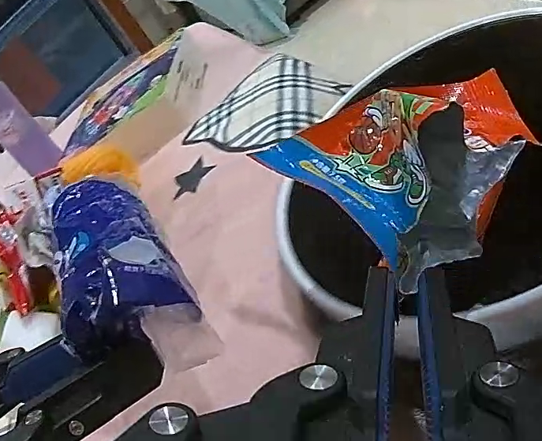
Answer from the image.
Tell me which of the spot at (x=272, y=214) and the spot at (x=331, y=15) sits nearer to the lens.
the spot at (x=272, y=214)

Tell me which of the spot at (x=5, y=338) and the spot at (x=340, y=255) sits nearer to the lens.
the spot at (x=340, y=255)

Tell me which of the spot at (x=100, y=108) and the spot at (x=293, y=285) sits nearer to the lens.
the spot at (x=293, y=285)

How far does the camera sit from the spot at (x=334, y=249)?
25.5 cm

